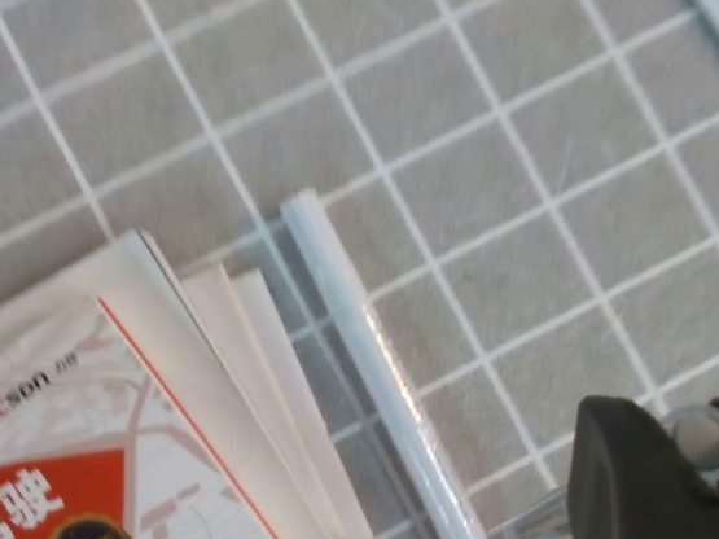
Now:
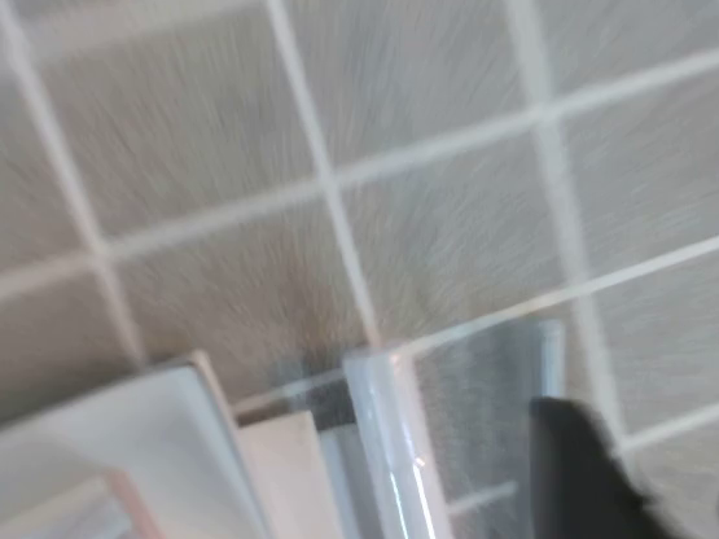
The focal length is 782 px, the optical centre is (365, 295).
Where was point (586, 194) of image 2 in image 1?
[376, 105]
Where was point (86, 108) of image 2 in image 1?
[63, 104]
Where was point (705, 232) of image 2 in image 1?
[461, 117]
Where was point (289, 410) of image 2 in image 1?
[213, 269]
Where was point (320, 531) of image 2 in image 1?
[242, 341]
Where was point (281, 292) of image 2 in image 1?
[195, 196]
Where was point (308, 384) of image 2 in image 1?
[223, 252]
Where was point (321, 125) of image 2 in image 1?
[201, 90]
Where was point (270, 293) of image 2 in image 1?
[188, 198]
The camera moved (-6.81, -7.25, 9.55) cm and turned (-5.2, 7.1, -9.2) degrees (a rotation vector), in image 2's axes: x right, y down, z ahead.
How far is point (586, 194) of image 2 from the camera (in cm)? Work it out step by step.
Match in image 1: (376, 105)
Lens distortion: small
Corrected for the turn = (376, 105) rotated by (5.2, -7.1, 9.2) degrees = (315, 24)
Parallax in x = 315 - 586 = -271 px
Pixels from centre = 315 - 365 = -50 px
Depth = (focal length * move right - pixels from centre * move ahead) / parallax = (782 * (-6.81) - (-50) * 9.55) / (-271) = (-5325.42 - (-477.5)) / (-271) = -4847.92 / (-271) = 17.9 cm
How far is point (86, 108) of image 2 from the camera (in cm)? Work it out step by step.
Match in image 1: (63, 104)
Lens distortion: small
Corrected for the turn = (63, 104) rotated by (5.2, -7.1, 9.2) degrees = (-21, -45)
Parallax in y = -45 - 108 = -153 px
Pixels from centre = -45 - 295 = -340 px
Depth = (focal length * move down - pixels from centre * move ahead) / parallax = (782 * (-7.25) - (-340) * 9.55) / (-153) = (-5669.5 - (-3247)) / (-153) = -2422.5 / (-153) = 15.8 cm
